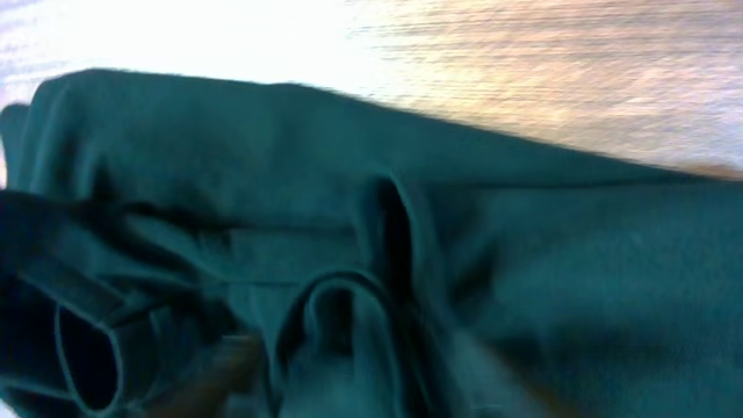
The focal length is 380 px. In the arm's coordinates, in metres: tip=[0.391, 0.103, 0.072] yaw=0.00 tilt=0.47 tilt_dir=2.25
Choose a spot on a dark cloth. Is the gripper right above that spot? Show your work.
Dark cloth: at (430, 249)
Where the gripper would land: (414, 283)
Offset right in the image ≈ 0.005 m
Offset up in the image ≈ 0.014 m
Image right, in the arm's axes = (cos(yaw), sin(yaw)) = (cos(0.00), sin(0.00)) = (1.000, 0.000)
Image up, in the arm's axes = (-sin(yaw), cos(yaw)) = (0.000, 1.000)
Move = offset right × image right + offset up × image up = 0.005 × (1.000, 0.000) + 0.014 × (0.000, 1.000) = (0.005, 0.014) m
New position = tip + move = (0.391, 0.103) + (0.005, 0.014) = (0.396, 0.117) m
Distance to move = √(0.005² + 0.014²) = 0.015 m
Lined up (within 0.02 m)? 0.015 < 0.02, so yes
